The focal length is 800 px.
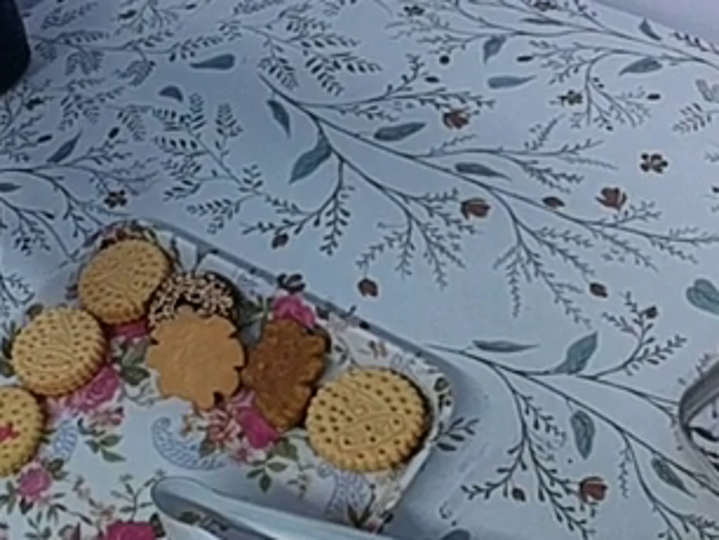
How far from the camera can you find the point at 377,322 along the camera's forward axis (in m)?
0.372

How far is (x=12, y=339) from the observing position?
382mm

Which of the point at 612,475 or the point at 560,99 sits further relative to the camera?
the point at 560,99

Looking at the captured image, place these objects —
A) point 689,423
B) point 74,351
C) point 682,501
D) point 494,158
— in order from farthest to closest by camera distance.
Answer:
point 494,158 → point 74,351 → point 689,423 → point 682,501

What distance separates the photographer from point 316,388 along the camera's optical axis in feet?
1.114

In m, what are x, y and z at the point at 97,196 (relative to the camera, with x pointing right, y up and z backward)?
(-0.152, 0.043, -0.448)

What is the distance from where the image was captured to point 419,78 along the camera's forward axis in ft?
1.614

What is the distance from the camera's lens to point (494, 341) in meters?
0.358

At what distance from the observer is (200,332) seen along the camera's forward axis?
33.7cm

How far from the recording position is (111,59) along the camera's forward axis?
0.545 metres

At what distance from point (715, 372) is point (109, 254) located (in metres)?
0.298

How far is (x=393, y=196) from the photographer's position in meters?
0.425

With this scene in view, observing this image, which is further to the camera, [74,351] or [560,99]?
[560,99]

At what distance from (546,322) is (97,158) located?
28.5 cm

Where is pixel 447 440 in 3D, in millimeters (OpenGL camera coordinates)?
(37, -71, -328)

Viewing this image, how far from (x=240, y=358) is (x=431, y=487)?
0.098m

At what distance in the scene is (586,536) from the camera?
0.960 ft

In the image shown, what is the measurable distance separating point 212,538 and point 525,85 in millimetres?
326

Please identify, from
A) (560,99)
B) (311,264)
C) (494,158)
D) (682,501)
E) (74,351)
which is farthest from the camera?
(560,99)

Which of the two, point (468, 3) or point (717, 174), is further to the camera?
point (468, 3)

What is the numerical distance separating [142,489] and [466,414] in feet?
0.463

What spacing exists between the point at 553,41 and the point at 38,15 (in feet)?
1.347

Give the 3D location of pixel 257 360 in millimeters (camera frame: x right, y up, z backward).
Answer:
(-44, -39, -344)
